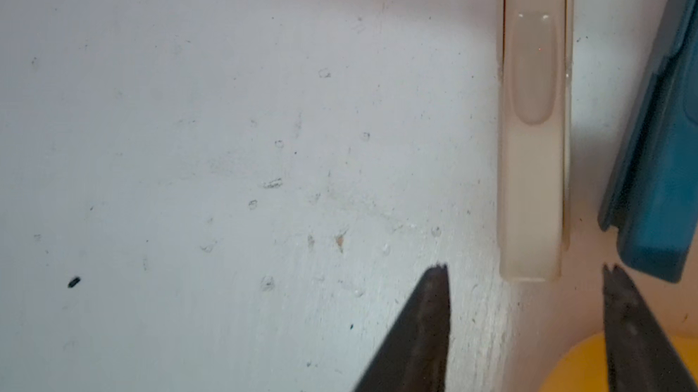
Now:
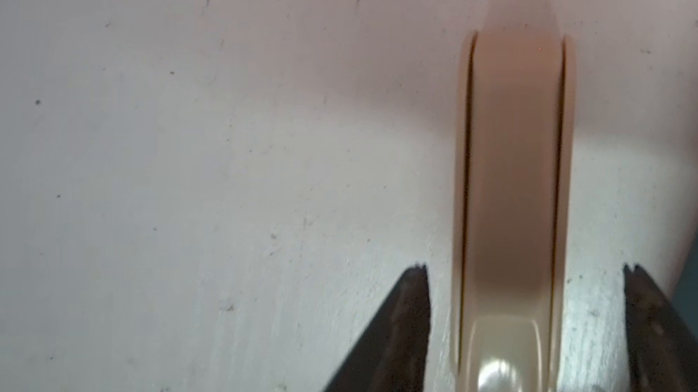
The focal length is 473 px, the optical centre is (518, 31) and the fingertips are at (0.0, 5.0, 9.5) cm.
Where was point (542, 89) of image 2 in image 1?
out of view
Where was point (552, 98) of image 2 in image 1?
out of view
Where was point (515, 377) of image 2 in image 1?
[541, 49]
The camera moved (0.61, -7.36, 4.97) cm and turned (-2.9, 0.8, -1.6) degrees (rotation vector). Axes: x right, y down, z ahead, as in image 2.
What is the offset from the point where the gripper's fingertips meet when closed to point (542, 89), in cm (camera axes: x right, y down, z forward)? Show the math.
In image 1: out of view, so can't triangulate
Estimated depth ≈ 10.6 cm
Right of the camera = (x − centre x) × depth / focal length = (542 − 518) × 10.6 / 473 = 0.5 cm
Down from the camera = (y − centre y) × depth / focal length = (89 − 31) × 10.6 / 473 = 1.3 cm
From the fingertips = (right, down, depth) − fingertips = (0.5, 1.3, 10.6) − (0.0, 5.0, 9.5) = (0.5, -3.7, 1.1) cm
Between the fingers? no
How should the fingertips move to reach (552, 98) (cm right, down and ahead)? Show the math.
In image 1: out of view, so can't triangulate
Estimated depth ≈ 10.6 cm
Right of the camera = (x − centre x) × depth / focal length = (552 − 518) × 10.6 / 473 = 0.8 cm
Down from the camera = (y − centre y) × depth / focal length = (98 − 31) × 10.6 / 473 = 1.5 cm
From the fingertips = (right, down, depth) − fingertips = (0.8, 1.5, 10.6) − (0.0, 5.0, 9.5) = (0.8, -3.5, 1.1) cm
Between the fingers? no
